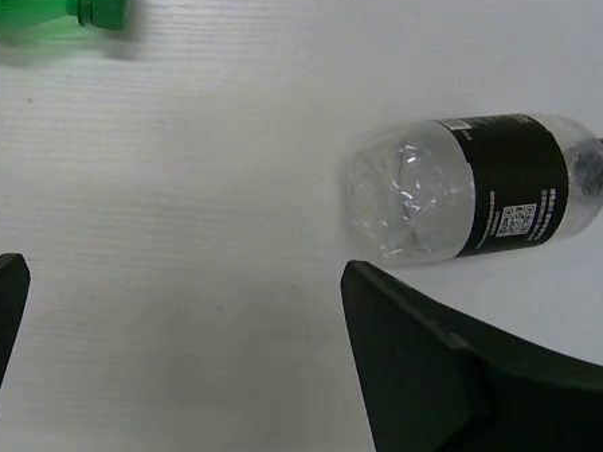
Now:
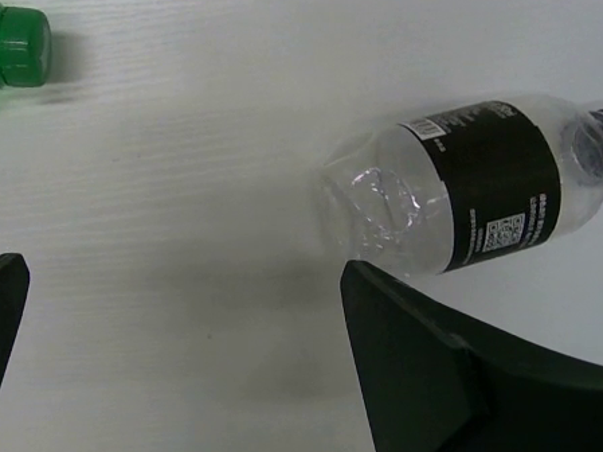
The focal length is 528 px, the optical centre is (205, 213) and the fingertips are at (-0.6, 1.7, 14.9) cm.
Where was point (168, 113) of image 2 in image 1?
[219, 87]
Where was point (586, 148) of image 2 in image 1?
[587, 168]
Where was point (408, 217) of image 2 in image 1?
[434, 194]
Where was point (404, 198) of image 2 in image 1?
[433, 175]
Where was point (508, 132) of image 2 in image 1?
[527, 133]
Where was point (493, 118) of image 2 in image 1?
[513, 122]
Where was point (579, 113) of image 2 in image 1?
[585, 134]
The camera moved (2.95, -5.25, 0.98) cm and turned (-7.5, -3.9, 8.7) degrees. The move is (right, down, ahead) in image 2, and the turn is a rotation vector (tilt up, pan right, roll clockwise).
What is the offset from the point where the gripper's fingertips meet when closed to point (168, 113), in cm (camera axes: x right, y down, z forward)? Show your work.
In image 1: (219, 87)
Lens distortion: small
Without the rotation = (219, 87) rotated by (7.5, 3.9, -8.7) degrees = (231, 7)
Disparity in y = 7 - 113 = -106 px
Pixels from centre = 7 - 213 = -206 px
Depth = (focal length * move down - pixels from centre * move ahead) / disparity = (528 * (-5.25) - (-206) * 0.98) / (-106) = (-2772 - (-201.88)) / (-106) = -2570.12 / (-106) = 24.2 cm
Right of the camera = (x - centre x) * depth / focal length = (168 - 205) * 24.2 / 528 = -1.7 cm
Down from the camera = (y - centre y) * depth / focal length = (113 - 213) * 24.2 / 528 = -4.6 cm
From the fingertips = (right, down, depth) - fingertips = (-1.7, -4.6, 24.2) - (-0.6, 1.7, 14.9) = (-1.1, -6.3, 9.3) cm
Would the fingertips close on that exact spot? no
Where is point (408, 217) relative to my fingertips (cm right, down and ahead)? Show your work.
In image 1: (434, 194)
Lens distortion: small
Without the rotation = (434, 194) rotated by (7.5, 3.9, -8.7) degrees = (471, 83)
Disparity in y = 83 - 217 = -134 px
Pixels from centre = 83 - 213 = -130 px
Depth = (focal length * move down - pixels from centre * move ahead) / disparity = (528 * (-5.25) - (-130) * 0.98) / (-134) = (-2772 - (-127.4)) / (-134) = -2644.6 / (-134) = 19.7 cm
Right of the camera = (x - centre x) * depth / focal length = (408 - 205) * 19.7 / 528 = 7.6 cm
Down from the camera = (y - centre y) * depth / focal length = (217 - 213) * 19.7 / 528 = 0.1 cm
From the fingertips = (right, down, depth) - fingertips = (7.6, 0.1, 19.7) - (-0.6, 1.7, 14.9) = (8.2, -1.6, 4.8) cm
Would the fingertips close on that exact spot? no
